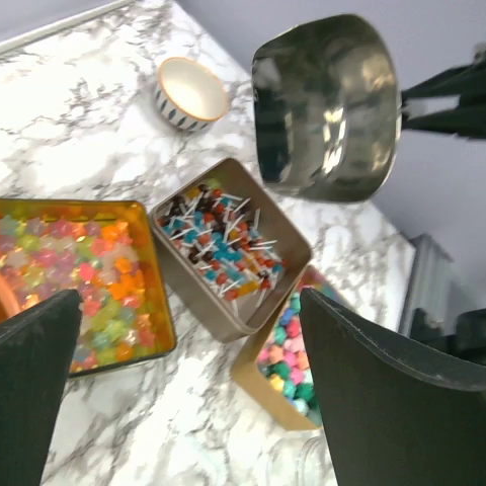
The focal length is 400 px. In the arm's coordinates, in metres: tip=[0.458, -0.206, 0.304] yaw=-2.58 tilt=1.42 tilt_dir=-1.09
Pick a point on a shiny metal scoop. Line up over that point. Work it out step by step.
Shiny metal scoop: at (326, 91)
Spot straight below the gripper: (52, 401)
Offset right in the image ≈ 0.114 m
Offset up in the image ≈ 0.191 m
Image right, in the arm's axes = (cos(yaw), sin(yaw)) = (cos(-2.58), sin(-2.58)) = (-0.846, -0.533)
Image up, in the arm's axes = (-sin(yaw), cos(yaw)) = (0.533, -0.846)
Move = offset right * image right + offset up * image up = 0.114 * (-0.846, -0.533) + 0.191 * (0.533, -0.846) = (0.005, -0.222) m
New position = tip + move = (0.458, -0.206) + (0.005, -0.222) = (0.463, -0.428) m
Length of the move = sqrt(0.005^2 + (-0.222)^2) = 0.222 m
Lined up before the move (within 0.02 m)? 0.222 >= 0.02, so no
